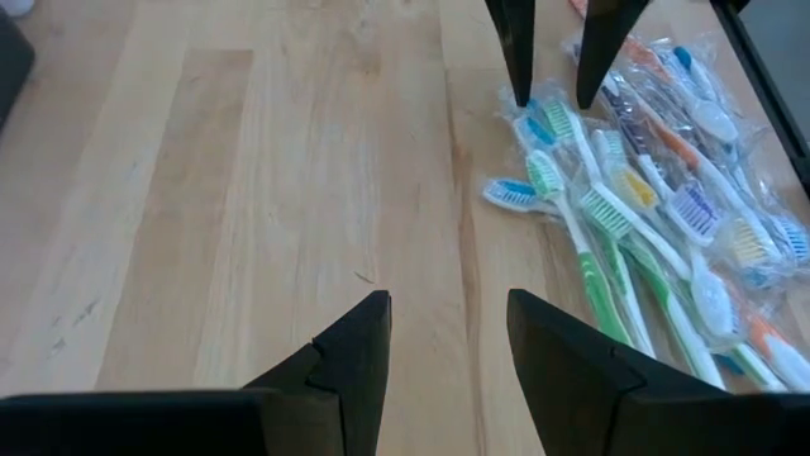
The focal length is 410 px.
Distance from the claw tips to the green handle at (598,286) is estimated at 5.6in.
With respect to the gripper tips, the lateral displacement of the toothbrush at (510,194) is 1.9in to the right.
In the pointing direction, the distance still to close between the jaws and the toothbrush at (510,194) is 5.3in.
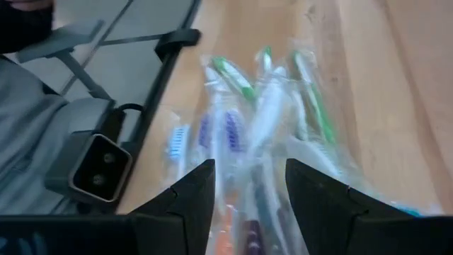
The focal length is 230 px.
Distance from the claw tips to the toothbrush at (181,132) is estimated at 3.5in.
